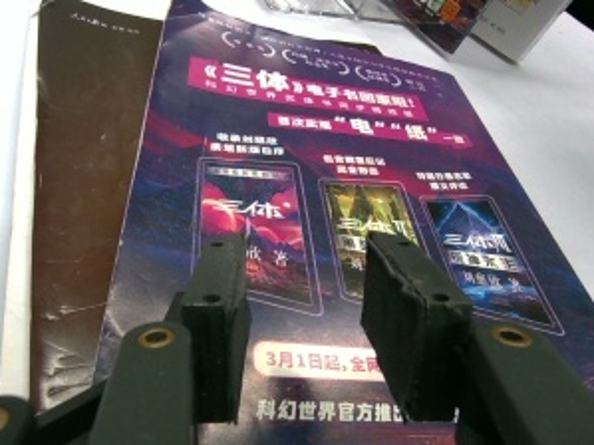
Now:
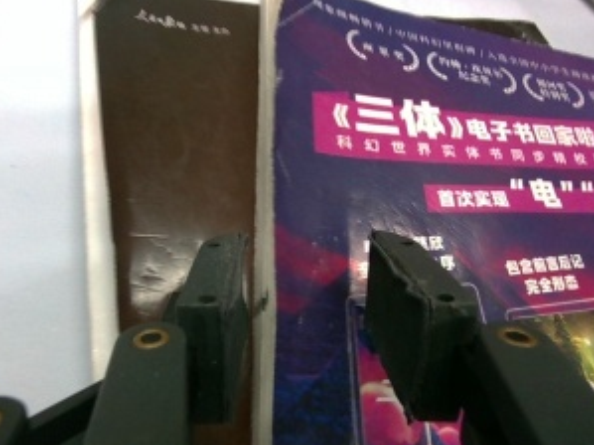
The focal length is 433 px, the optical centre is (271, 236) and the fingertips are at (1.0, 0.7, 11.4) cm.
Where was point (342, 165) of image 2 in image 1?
[207, 95]
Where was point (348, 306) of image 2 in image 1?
[200, 161]
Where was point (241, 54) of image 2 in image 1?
[146, 45]
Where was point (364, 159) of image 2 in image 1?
[224, 95]
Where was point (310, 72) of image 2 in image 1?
[191, 47]
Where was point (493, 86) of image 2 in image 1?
[331, 69]
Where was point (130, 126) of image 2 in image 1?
[58, 70]
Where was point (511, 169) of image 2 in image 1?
[337, 112]
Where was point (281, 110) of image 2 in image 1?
[164, 60]
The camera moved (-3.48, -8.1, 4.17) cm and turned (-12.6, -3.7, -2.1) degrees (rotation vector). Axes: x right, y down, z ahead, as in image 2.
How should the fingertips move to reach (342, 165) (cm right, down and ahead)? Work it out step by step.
Match in image 1: (207, 95)
Lens distortion: small
With the camera's turn undone = (207, 95) rotated by (12.6, 3.7, 2.1) degrees = (238, -21)
Shift in y = -21 - 165 = -186 px
Pixels from centre = -21 - 236 = -257 px
Depth = (focal length × move down - pixels from centre × move ahead) / shift = (433 × (-8.1) - (-257) × 4.17) / (-186) = (-3507.3 - (-1071.69)) / (-186) = -2435.61 / (-186) = 13.1 cm
Right of the camera = (x - centre x) × depth / focal length = (342 - 271) × 13.1 / 433 = 2.1 cm
Down from the camera = (y - centre y) × depth / focal length = (165 - 236) × 13.1 / 433 = -2.1 cm
Offset = (right, down, depth) - fingertips = (2.1, -2.1, 13.1) - (1.0, 0.7, 11.4) = (1.1, -2.8, 1.7) cm
Between the fingers? no
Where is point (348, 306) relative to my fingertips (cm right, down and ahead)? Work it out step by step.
Match in image 1: (200, 161)
Lens distortion: small
With the camera's turn undone = (200, 161) rotated by (12.6, 3.7, 2.1) degrees = (230, 56)
Shift in y = 56 - 306 = -250 px
Pixels from centre = 56 - 236 = -180 px
Depth = (focal length × move down - pixels from centre × move ahead) / shift = (433 × (-8.1) - (-180) × 4.17) / (-250) = (-3507.3 - (-750.6)) / (-250) = -2756.7 / (-250) = 11.0 cm
Right of the camera = (x - centre x) × depth / focal length = (348 - 271) × 11.0 / 433 = 2.0 cm
Down from the camera = (y - centre y) × depth / focal length = (306 - 236) × 11.0 / 433 = 1.8 cm
Offset = (right, down, depth) - fingertips = (2.0, 1.8, 11.0) - (1.0, 0.7, 11.4) = (1.0, 1.1, -0.4) cm
Between the fingers? yes
